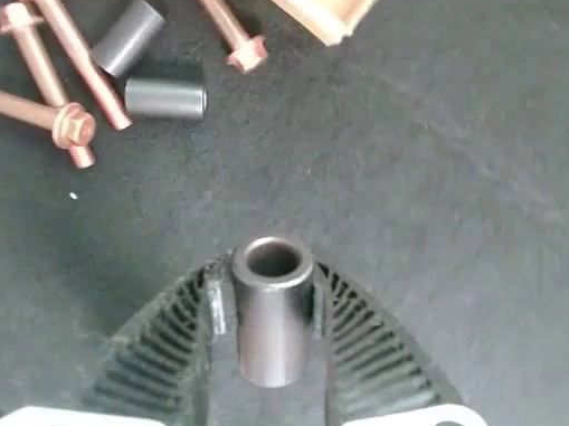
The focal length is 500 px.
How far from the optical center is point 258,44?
223 mm

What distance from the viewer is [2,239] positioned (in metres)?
0.257

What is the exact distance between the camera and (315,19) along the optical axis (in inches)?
7.35

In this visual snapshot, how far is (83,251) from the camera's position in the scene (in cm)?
26.0

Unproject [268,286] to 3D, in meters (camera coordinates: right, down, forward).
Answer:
(-0.004, 0.017, 0.115)

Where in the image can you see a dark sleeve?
(272, 322)

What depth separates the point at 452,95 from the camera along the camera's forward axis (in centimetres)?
24.2

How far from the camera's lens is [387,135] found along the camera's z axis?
0.809ft

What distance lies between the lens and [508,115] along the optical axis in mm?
246

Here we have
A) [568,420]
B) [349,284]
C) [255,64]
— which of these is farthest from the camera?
[568,420]

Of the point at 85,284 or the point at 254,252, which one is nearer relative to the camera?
the point at 254,252

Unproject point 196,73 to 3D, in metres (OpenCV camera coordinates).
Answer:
(-0.041, -0.065, 0.235)

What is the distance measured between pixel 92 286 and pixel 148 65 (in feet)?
0.384

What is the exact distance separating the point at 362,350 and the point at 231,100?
0.549 feet

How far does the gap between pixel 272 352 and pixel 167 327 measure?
0.035 metres

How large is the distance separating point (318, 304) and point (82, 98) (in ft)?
0.573

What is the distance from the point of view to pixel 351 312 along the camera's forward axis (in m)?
0.110

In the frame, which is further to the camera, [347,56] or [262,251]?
[347,56]
